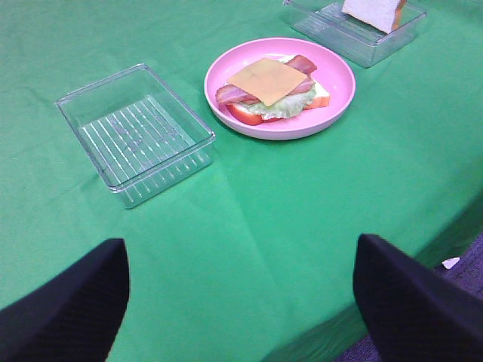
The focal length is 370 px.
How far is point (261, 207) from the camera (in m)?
0.425
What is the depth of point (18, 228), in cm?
42.3
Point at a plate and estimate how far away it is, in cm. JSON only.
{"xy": [334, 75], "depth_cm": 54.9}
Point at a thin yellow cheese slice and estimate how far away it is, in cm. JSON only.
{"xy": [269, 79], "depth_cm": 51.2}
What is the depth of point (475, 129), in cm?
48.9
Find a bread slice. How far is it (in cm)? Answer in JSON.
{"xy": [381, 14], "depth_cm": 62.4}
